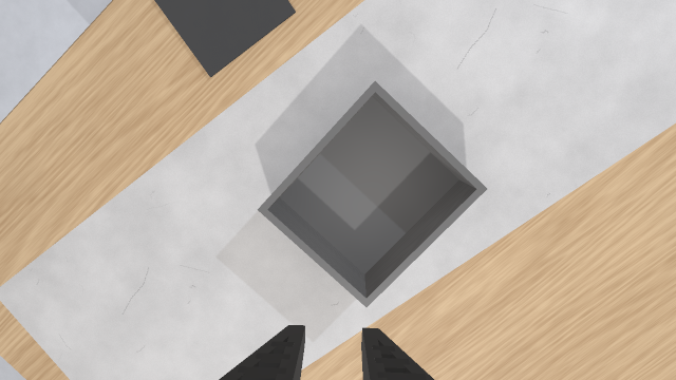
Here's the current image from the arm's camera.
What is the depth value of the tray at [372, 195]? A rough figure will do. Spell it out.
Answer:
Thirty-two centimetres
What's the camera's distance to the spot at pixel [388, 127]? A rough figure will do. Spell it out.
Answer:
Thirty-one centimetres
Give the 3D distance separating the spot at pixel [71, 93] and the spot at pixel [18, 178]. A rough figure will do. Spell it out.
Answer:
Nine centimetres
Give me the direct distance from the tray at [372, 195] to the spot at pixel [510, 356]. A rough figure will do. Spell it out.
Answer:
Eighteen centimetres
